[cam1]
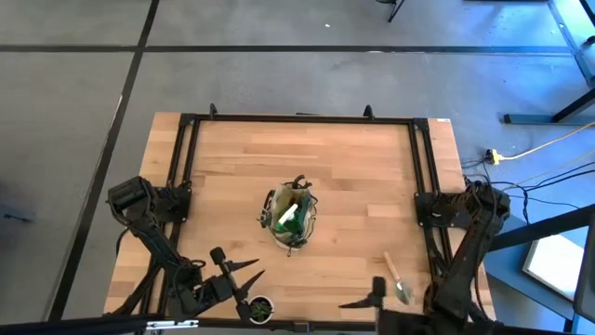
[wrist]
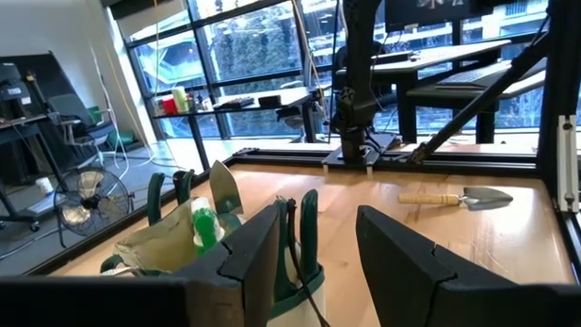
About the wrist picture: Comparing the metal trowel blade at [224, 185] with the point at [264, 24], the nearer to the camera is the metal trowel blade at [224, 185].
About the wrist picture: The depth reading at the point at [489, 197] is 0.50 meters.
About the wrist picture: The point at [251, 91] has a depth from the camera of 4.21 meters.
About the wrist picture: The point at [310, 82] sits 3.58 meters from the camera.
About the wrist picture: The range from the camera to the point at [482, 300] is 0.05 meters.
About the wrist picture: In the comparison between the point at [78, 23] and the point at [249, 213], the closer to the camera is the point at [249, 213].
